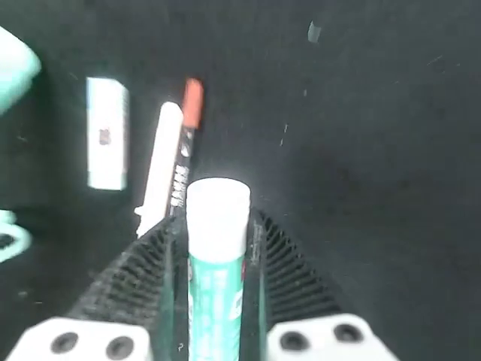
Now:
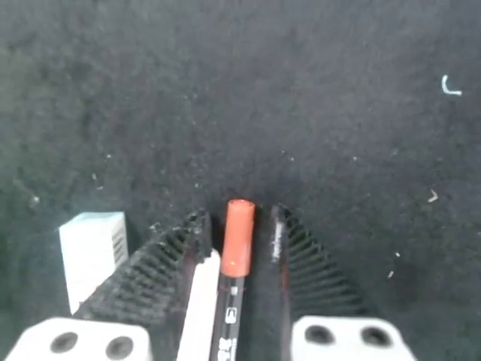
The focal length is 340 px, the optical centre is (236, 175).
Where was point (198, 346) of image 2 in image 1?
[162, 170]
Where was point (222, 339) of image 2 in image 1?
[177, 165]
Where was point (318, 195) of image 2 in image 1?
[237, 90]
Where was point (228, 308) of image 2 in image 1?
[182, 146]
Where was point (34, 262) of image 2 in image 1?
[63, 118]
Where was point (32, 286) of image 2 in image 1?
[59, 134]
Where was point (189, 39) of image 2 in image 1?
out of view
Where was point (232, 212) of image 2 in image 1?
[189, 89]
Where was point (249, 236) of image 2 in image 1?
[197, 104]
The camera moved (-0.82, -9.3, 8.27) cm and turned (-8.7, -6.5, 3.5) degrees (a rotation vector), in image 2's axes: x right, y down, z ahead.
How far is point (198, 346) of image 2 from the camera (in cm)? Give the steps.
Same point in image 1: (162, 170)
Lens distortion: small
Corrected for the turn = (162, 170) rotated by (8.7, 6.5, -3.5) degrees = (199, 122)
Disparity in y = 122 − 346 = -224 px
Pixels from centre = 122 − 175 = -53 px
Depth = (focal length × move down − pixels from centre × move ahead) / disparity = (340 × (-9.3) − (-53) × 8.27) / (-224) = (-3162 − (-438.31)) / (-224) = -2723.69 / (-224) = 12.2 cm
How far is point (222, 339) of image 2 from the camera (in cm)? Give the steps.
Same point in image 1: (177, 165)
Lens distortion: small
Corrected for the turn = (177, 165) rotated by (8.7, 6.5, -3.5) degrees = (213, 116)
Disparity in y = 116 − 339 = -223 px
Pixels from centre = 116 − 175 = -59 px
Depth = (focal length × move down − pixels from centre × move ahead) / disparity = (340 × (-9.3) − (-59) × 8.27) / (-223) = (-3162 − (-487.93)) / (-223) = -2674.07 / (-223) = 12.0 cm
